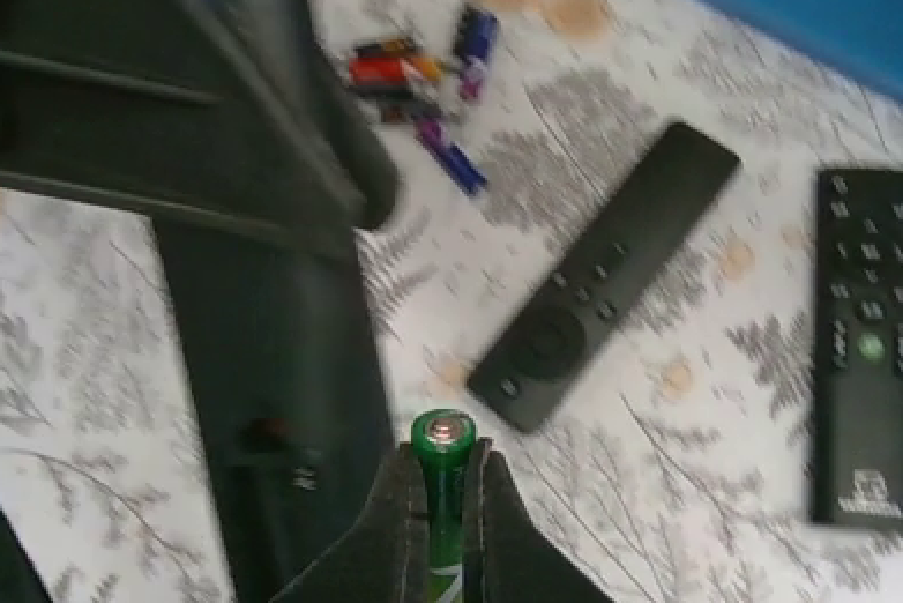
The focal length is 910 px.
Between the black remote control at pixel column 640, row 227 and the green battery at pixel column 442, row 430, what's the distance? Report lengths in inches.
approx 10.4 in
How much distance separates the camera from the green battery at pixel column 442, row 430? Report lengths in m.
Approximately 0.139 m.
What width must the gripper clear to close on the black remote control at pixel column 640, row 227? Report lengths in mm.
I'd estimate 35 mm.
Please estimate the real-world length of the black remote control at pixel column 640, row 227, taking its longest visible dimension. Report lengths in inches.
Around 5.8 in, longest side.
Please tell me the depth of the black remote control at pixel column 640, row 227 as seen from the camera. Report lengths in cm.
38.4 cm.
